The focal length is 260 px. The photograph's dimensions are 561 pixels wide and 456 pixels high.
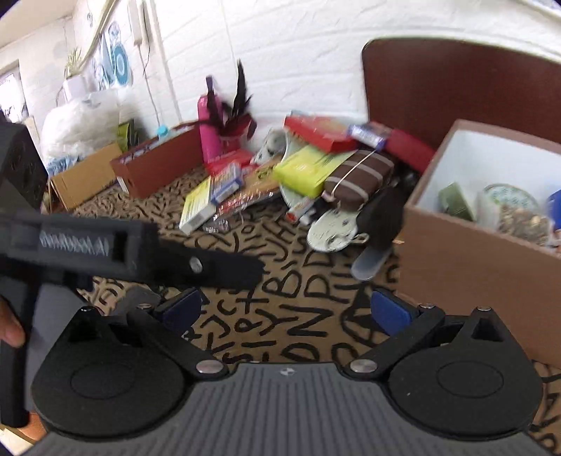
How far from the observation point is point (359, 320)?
0.229m

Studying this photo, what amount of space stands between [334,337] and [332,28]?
46.6 centimetres

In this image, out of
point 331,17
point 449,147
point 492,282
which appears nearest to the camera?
point 492,282

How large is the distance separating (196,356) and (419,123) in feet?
1.373

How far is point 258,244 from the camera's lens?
35.2 cm

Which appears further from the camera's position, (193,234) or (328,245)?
(193,234)

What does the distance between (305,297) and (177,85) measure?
2.528 ft

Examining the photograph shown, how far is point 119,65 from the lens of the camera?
0.821 metres

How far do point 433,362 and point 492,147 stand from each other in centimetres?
37.3

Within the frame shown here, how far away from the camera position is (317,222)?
31.6cm

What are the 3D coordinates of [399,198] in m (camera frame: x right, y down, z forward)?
(0.135, -0.038, 0.297)

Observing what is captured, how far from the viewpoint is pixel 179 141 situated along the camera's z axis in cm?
60.6

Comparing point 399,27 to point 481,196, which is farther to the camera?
point 399,27

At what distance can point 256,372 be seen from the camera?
0.185ft

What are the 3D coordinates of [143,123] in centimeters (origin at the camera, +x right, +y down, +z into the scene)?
(-63.9, -46.9, 96.2)

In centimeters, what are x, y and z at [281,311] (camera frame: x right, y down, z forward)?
(-0.7, 8.4, 25.9)

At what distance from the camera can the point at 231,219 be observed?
41.0 cm

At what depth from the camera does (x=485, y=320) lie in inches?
2.65

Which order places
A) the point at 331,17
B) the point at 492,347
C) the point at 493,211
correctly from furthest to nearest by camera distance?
1. the point at 331,17
2. the point at 493,211
3. the point at 492,347

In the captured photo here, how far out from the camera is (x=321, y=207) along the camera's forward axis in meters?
0.329

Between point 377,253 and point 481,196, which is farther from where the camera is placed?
point 377,253

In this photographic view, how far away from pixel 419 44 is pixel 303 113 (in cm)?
27.6

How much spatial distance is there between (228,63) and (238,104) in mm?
112
